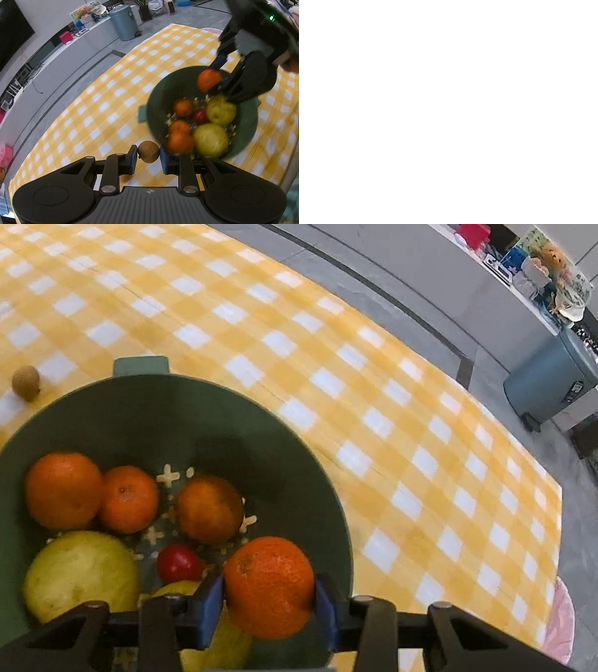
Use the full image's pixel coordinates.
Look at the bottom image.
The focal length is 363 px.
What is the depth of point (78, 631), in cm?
7.7
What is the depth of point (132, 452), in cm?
22.4
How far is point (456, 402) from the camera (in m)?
0.391
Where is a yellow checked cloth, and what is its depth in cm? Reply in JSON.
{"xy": [255, 315], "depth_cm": 34.4}
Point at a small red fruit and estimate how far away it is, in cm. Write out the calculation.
Pixel: (179, 563)
Edges: (156, 565), (201, 559)
Apparent size = √((201 - 156)² + (565 - 559)²) = 45 px
Physical size ≈ 2.8 cm
Depth = focal length × physical size / apparent size = 363 × 2.8 / 45 = 22.6 cm
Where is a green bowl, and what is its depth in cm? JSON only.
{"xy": [159, 397], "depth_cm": 19.8}
